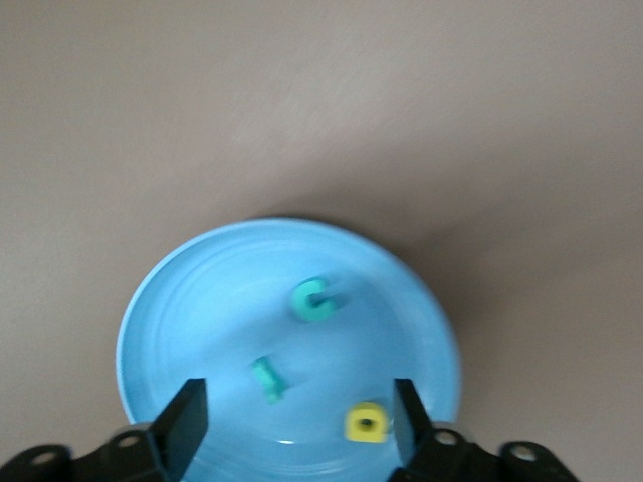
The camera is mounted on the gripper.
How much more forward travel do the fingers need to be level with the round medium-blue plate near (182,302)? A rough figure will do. 7 cm
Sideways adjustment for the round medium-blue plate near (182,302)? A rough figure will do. 8 cm to the left
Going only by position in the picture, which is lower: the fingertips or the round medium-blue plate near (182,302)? the fingertips
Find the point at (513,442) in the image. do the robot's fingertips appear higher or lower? higher
